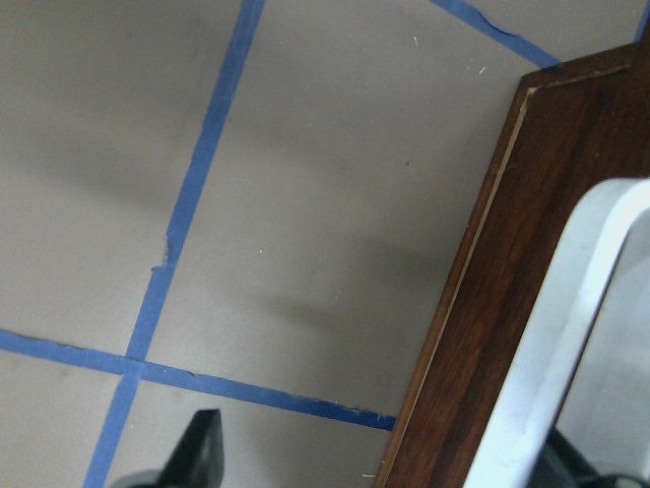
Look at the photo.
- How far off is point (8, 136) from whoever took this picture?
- 21.1 centimeters
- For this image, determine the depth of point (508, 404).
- 13.7 centimeters
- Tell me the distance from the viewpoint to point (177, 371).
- 25.1 centimeters
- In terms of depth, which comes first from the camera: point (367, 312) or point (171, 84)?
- point (171, 84)
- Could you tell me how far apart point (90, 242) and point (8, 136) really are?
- 5.9 centimeters
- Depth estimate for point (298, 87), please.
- 24.8 centimeters
